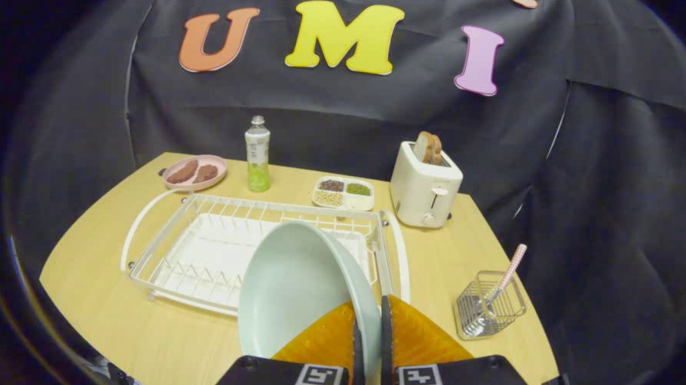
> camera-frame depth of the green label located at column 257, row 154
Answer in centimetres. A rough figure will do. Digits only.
57
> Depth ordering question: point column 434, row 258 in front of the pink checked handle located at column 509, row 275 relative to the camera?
No
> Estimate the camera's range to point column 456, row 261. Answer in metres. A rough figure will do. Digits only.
0.47
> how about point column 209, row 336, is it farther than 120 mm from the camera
Yes
